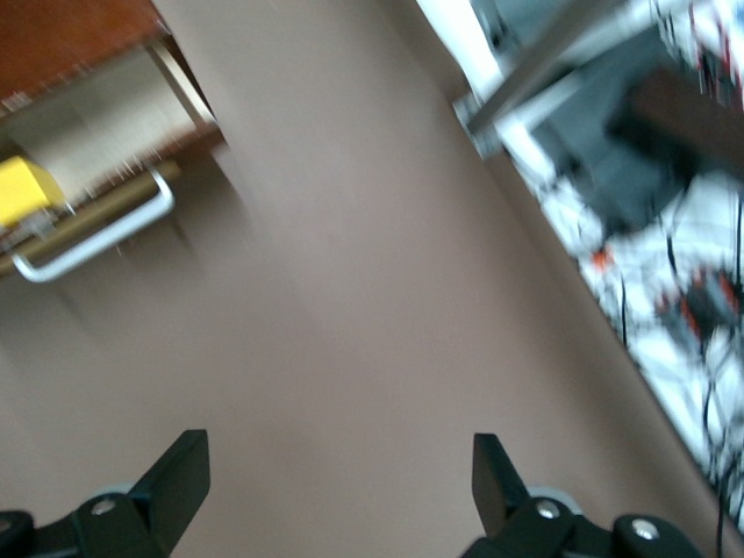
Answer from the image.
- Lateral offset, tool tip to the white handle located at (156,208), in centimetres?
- 21.4 centimetres to the left, roughly.
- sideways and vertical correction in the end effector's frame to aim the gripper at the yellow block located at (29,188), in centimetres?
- Go 31.8 centimetres to the left and 11.7 centimetres up.
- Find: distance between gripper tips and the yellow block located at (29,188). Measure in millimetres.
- 441 millimetres.
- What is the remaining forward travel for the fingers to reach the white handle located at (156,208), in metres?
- Looks like 0.318 metres.
